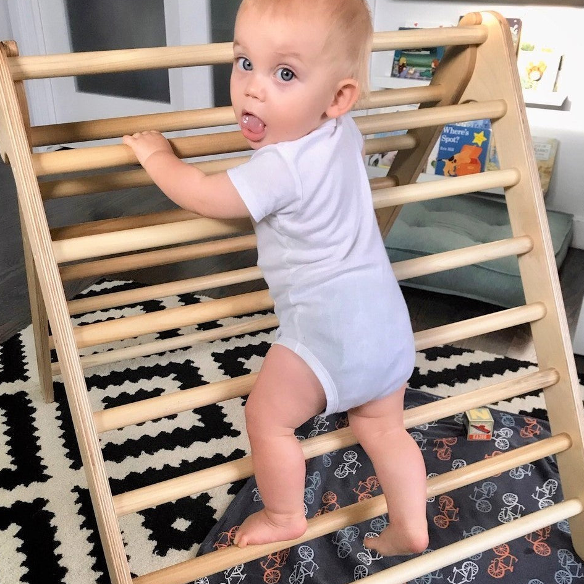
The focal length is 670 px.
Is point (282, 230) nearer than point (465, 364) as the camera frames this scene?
Yes

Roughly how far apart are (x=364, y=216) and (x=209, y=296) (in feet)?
4.51

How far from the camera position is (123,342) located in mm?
2059

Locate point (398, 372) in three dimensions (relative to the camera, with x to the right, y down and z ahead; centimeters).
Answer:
(16, 12, 100)

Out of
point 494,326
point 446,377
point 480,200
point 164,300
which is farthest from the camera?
point 480,200

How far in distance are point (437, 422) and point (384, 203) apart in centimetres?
72

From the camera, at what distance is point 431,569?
1103 millimetres

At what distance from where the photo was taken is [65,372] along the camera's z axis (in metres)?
0.92

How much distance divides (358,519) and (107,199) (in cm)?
239

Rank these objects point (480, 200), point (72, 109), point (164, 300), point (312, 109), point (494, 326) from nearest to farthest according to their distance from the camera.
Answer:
1. point (312, 109)
2. point (494, 326)
3. point (164, 300)
4. point (480, 200)
5. point (72, 109)

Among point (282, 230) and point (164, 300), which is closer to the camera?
point (282, 230)

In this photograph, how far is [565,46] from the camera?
2560 millimetres

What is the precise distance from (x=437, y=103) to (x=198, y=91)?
2219mm

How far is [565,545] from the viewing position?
52.3 inches

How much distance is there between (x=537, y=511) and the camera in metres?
1.22

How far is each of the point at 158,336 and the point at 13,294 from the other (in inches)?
23.8

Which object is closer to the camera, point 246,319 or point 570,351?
point 570,351

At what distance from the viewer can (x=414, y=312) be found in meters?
2.22

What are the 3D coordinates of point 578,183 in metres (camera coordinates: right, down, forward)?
(1.14, -0.43, 2.68)

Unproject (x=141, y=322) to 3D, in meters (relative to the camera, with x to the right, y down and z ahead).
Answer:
(-0.23, 0.05, 1.04)

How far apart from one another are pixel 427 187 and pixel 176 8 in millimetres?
2469

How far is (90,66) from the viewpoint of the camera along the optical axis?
0.93 meters

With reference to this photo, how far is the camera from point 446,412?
1.18m
